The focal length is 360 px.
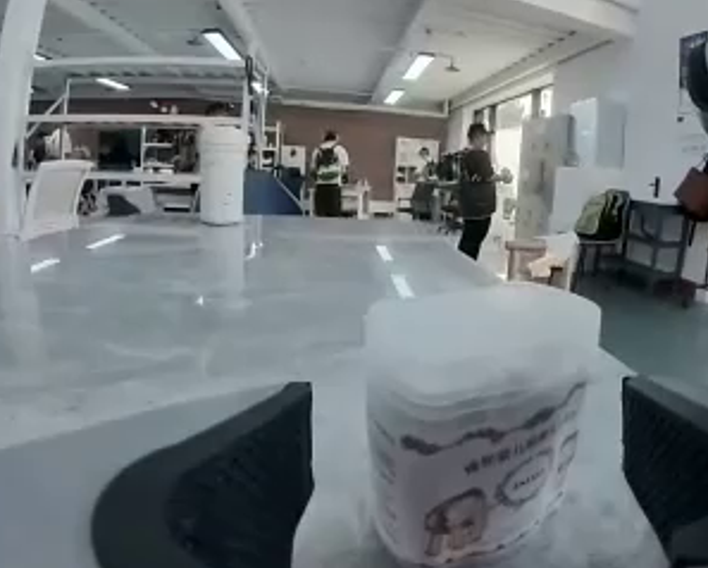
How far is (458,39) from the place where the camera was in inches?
142.56

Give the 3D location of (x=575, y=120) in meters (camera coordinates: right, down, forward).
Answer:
(2.151, -1.604, 2.854)

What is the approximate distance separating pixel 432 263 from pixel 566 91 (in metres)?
4.266

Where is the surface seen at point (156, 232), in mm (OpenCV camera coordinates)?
(-341, -76, 618)

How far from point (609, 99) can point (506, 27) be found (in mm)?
1465

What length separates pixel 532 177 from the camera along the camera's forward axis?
141.88 inches

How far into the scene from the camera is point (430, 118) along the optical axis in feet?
17.263

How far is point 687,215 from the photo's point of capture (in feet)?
5.943

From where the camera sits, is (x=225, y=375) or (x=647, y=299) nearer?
(x=225, y=375)

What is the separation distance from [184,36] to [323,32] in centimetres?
194.8

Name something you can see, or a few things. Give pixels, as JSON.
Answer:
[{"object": "cotton swab container", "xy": [475, 423]}]

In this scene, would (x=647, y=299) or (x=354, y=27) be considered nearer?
(x=647, y=299)

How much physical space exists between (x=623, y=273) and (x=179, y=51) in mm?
6501

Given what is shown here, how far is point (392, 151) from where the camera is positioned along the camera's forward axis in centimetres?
547.1

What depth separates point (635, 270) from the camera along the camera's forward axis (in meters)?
2.386

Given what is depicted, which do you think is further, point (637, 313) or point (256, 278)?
point (637, 313)

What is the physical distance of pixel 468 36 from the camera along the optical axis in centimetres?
353.8

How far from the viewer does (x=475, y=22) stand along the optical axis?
312.1 cm
